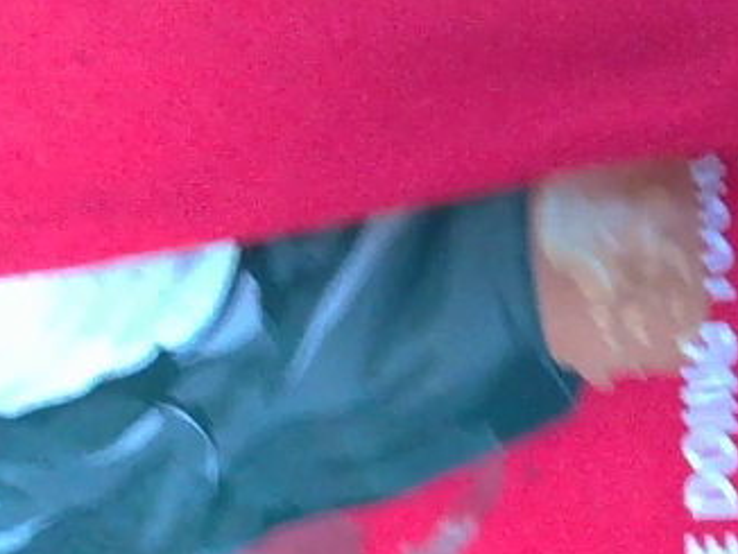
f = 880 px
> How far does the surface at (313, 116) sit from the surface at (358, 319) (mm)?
approx. 43 mm
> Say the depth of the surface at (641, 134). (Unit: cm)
approx. 16.7 cm
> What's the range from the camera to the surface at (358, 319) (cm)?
approx. 18.1 cm
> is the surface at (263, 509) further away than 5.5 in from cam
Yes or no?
yes
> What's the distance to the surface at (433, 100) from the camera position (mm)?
approx. 179 mm
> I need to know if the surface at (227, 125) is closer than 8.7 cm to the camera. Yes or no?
no
